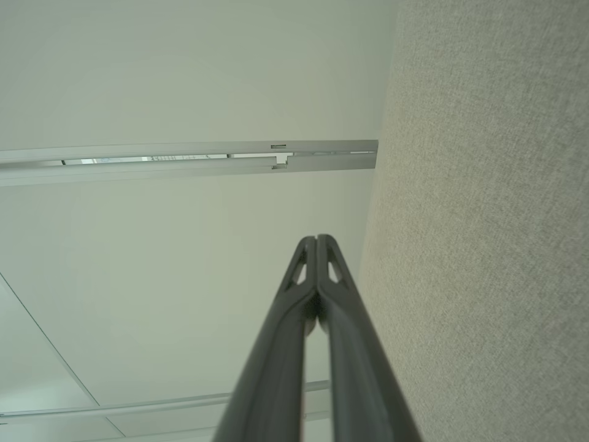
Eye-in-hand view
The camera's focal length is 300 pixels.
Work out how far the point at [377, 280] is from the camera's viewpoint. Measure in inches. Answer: 16.0
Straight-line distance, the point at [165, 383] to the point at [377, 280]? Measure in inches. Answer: 37.4
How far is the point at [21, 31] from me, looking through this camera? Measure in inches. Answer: 19.4
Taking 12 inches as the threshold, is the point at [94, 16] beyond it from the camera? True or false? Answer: true
